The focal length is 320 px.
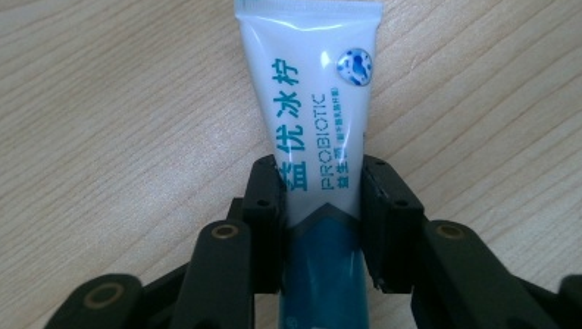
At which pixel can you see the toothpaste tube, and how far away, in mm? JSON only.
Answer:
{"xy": [313, 125], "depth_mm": 81}

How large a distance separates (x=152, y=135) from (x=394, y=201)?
0.288 feet

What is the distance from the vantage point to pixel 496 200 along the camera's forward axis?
0.11m

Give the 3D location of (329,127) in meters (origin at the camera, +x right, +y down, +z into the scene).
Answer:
(0.010, -0.010, 0.082)

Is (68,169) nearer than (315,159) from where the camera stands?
No

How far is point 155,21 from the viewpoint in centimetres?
11.3

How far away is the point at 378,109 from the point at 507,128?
0.04 meters

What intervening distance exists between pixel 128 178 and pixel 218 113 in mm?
41

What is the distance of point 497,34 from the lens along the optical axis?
10.9 cm

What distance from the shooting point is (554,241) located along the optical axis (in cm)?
11.2

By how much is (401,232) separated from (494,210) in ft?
0.20

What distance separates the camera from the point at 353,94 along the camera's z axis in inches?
3.21

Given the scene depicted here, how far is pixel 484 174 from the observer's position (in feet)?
0.37

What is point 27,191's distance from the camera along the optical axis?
118mm

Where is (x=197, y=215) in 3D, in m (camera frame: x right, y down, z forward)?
(-0.034, 0.019, 0.116)

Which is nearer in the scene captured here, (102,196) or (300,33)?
(300,33)

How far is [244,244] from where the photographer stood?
6.5 centimetres
